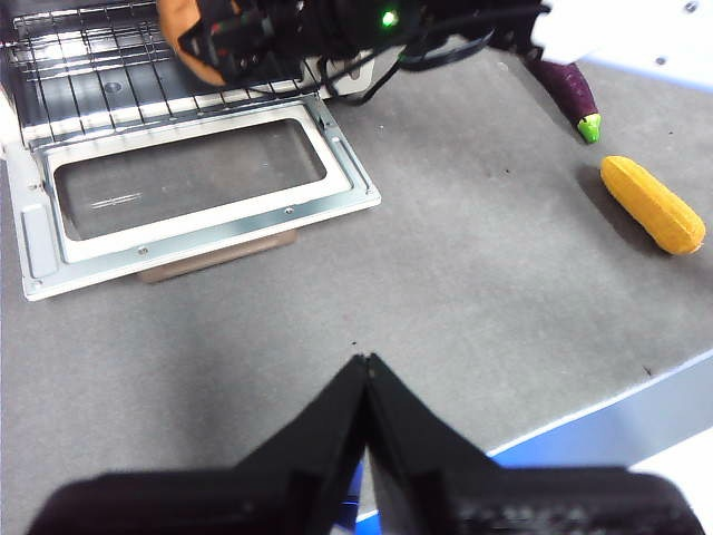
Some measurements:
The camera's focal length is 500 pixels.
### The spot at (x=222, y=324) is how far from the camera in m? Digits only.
0.429

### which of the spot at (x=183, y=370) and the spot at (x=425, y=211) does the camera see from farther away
spot at (x=425, y=211)

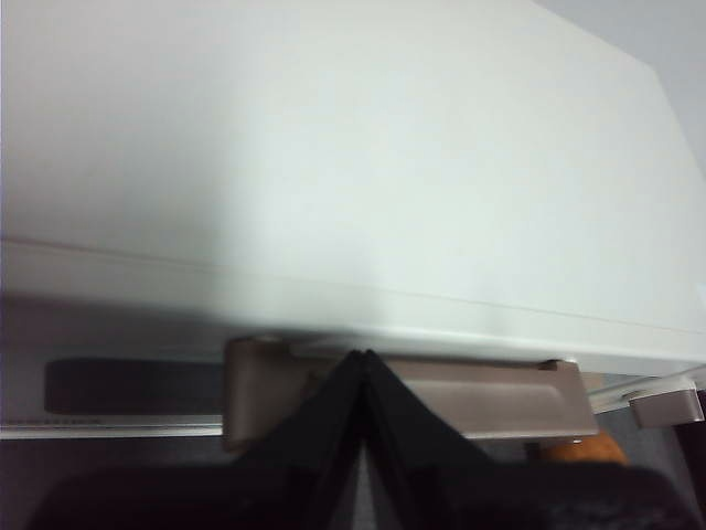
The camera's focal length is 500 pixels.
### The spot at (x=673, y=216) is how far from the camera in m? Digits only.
0.260

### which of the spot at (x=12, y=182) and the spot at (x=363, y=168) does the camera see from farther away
spot at (x=363, y=168)

